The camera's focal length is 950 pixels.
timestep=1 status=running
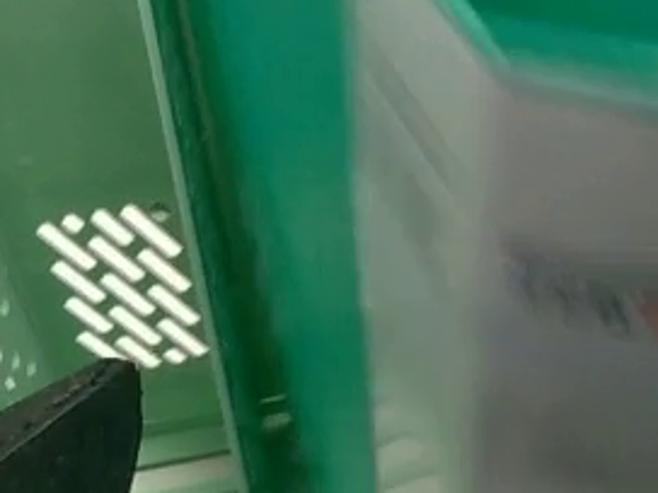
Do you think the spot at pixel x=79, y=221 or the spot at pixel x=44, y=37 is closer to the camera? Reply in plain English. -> That's the spot at pixel x=44, y=37.
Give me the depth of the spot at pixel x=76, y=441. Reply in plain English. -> 5.0 inches or so.
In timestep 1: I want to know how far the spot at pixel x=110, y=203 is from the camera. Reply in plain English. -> Maybe 14.2 inches.
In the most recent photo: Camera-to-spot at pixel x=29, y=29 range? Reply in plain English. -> The spot at pixel x=29, y=29 sits about 12.3 inches away.
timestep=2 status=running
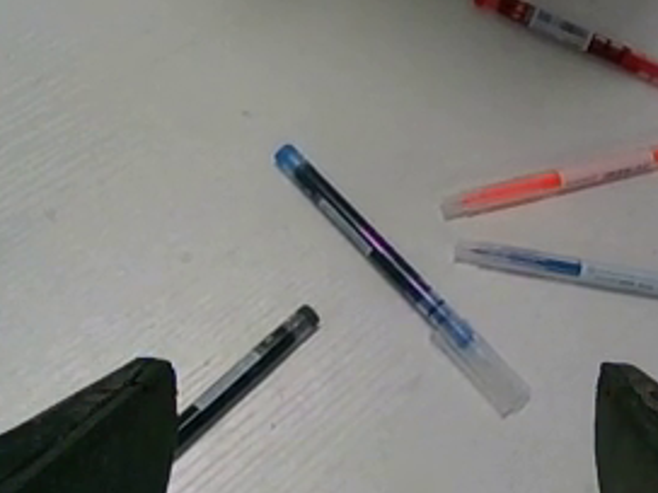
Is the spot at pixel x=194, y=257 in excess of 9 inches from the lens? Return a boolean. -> True
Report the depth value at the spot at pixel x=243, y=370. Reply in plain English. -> Estimated at 14.0 inches.
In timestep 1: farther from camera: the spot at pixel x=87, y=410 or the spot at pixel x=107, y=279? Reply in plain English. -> The spot at pixel x=107, y=279.
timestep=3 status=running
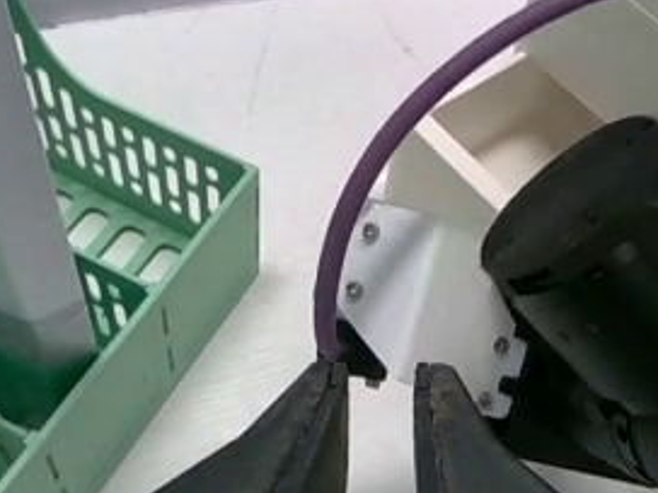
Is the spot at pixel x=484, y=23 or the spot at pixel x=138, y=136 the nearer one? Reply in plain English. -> Should be the spot at pixel x=138, y=136.
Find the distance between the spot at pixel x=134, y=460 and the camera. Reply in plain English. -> Approximately 18.2 inches.
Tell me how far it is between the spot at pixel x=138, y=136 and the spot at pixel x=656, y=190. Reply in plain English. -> Around 13.1 inches, point to point.
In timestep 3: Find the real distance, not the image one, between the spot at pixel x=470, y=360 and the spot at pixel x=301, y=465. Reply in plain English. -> Somewhere around 8.3 inches.
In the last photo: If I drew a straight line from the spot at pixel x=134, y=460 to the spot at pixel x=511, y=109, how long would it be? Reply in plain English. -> My estimate is 11.6 inches.
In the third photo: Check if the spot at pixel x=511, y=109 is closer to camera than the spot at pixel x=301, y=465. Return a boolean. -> False
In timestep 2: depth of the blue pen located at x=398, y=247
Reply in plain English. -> Its depth is about 15.4 inches.
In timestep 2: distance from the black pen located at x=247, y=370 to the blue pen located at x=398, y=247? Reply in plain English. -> 3.2 inches
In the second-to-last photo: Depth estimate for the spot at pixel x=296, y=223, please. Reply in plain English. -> Looks like 15.4 inches.
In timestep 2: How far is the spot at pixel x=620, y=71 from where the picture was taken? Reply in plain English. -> Its depth is about 17.5 inches.
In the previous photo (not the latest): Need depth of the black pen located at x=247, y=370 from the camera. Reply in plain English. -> It's about 14.0 inches away.
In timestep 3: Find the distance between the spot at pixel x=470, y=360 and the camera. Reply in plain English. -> 12.0 inches from the camera.
